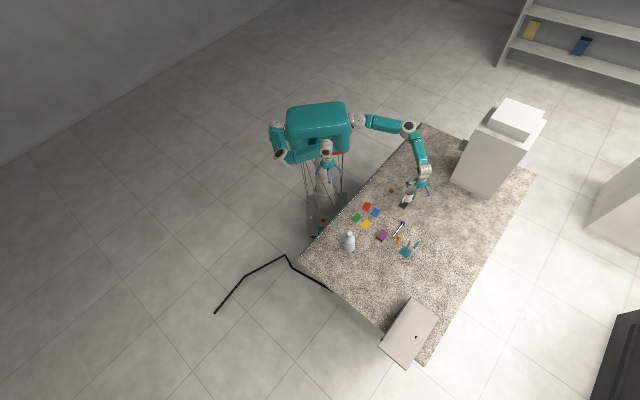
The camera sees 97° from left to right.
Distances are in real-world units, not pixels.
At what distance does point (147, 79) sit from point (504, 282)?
560.9cm

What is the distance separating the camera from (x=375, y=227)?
1970 millimetres

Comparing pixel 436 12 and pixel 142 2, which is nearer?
pixel 142 2

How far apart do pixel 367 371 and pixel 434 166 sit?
168.9 cm

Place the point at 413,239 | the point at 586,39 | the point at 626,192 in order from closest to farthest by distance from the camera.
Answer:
the point at 413,239 → the point at 626,192 → the point at 586,39

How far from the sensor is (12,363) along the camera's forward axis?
2.46 metres

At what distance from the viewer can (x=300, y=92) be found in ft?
13.61

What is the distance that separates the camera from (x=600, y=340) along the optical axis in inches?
86.98

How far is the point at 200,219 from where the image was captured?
3106mm

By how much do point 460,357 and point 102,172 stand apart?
4.40 metres

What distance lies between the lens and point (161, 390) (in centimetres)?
226.6

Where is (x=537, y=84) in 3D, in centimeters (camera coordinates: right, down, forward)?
(294.2, -156.2, 383.3)

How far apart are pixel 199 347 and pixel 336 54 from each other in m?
4.42

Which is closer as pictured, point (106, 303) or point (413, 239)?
point (413, 239)

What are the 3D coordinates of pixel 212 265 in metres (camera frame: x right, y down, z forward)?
(-1.064, 0.648, 2.805)

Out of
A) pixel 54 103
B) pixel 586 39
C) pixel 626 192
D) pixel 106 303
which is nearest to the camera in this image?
pixel 626 192

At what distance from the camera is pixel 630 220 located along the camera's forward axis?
2.36m

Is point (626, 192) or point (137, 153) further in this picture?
point (137, 153)

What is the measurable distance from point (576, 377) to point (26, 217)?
18.304 ft

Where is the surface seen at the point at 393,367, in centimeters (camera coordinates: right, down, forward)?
(57.7, 131.4, 222.3)

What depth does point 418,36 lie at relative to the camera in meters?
4.69

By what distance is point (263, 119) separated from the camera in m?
3.90

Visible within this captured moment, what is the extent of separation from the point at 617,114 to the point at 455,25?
267.8 cm
